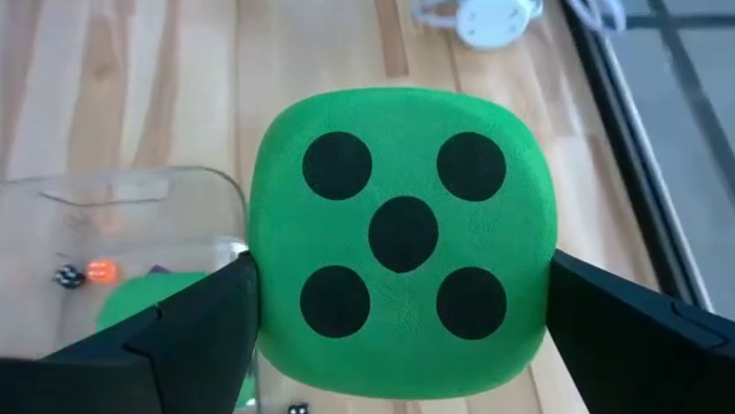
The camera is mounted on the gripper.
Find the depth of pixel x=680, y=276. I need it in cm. approx. 33.0 cm
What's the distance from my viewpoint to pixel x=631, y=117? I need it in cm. approx. 38.8 cm
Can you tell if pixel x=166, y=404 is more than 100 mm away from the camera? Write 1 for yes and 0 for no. 0
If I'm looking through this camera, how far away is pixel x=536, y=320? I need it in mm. approx. 98 mm
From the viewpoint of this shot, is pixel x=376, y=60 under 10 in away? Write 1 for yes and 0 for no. 0
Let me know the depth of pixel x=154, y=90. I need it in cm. approx. 37.1 cm
